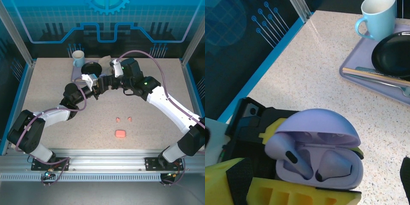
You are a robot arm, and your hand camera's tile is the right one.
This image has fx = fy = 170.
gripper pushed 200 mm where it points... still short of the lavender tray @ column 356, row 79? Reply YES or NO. YES
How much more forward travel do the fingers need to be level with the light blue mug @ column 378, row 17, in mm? 390 mm
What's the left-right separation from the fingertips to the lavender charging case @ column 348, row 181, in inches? right by 0.4 in
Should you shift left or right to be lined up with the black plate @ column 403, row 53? right
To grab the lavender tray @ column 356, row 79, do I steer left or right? right
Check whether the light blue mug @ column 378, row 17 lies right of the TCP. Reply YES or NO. YES
